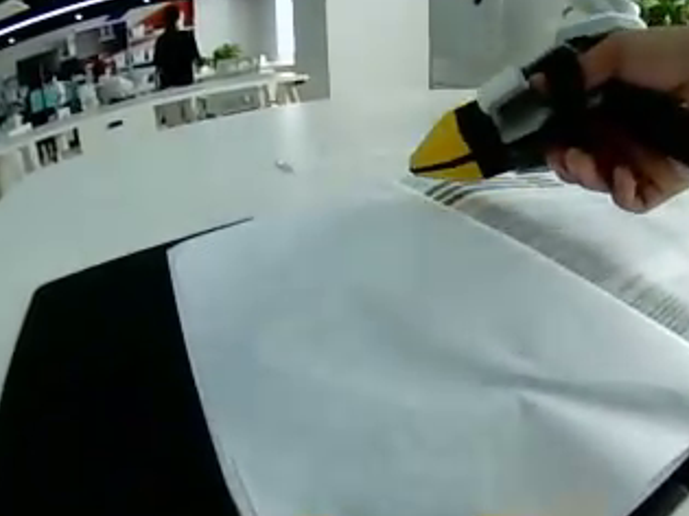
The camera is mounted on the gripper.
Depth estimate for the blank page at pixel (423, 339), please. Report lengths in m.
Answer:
0.19
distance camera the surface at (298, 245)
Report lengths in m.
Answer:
0.29
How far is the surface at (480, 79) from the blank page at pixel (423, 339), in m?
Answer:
3.47
